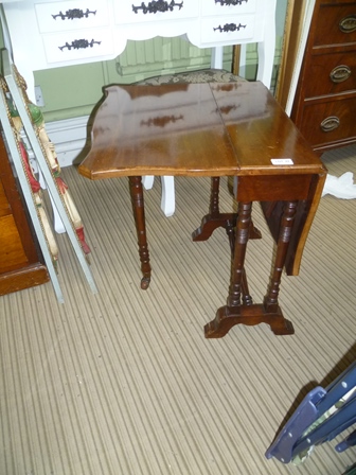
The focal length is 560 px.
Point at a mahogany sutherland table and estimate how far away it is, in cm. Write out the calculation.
Position in the image: (216, 154)
Opposite edges: (131, 86), (299, 264)
Size in the image = √((299 - 131)² + (264 - 86)²) = 245 px
Actual size ≈ 74.4 cm
Depth = focal length · actual size / size in the image = 560 · 74.4 / 245 = 170.1 cm
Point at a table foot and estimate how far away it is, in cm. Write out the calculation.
Position in the image: (248, 319)
Opposite edges: (205, 326), (288, 320)
Size in the image = √((288 - 205)² + (326 - 320)²) = 83 px
Actual size ≈ 28.4 cm
Depth = focal length · actual size / size in the image = 560 · 28.4 / 83 = 191.6 cm
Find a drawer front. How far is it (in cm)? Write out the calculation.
Position in the image: (77, 45)
Opposite edges: (45, 49), (112, 41)
Size in the image = √((112 - 45)² + (49 - 41)²) = 67 px
Actual size ≈ 24.6 cm
Depth = focal length · actual size / size in the image = 560 · 24.6 / 67 = 205.6 cm
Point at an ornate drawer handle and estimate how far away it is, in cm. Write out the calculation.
Position in the image: (74, 14)
Opposite edges: (52, 16), (95, 12)
Size in the image = √((95 - 52)² + (16 - 12)²) = 43 px
Actual size ≈ 15.3 cm
Depth = focal length · actual size / size in the image = 560 · 15.3 / 43 = 199.3 cm
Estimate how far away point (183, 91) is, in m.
1.951
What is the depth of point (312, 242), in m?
2.327
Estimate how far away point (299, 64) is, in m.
2.434
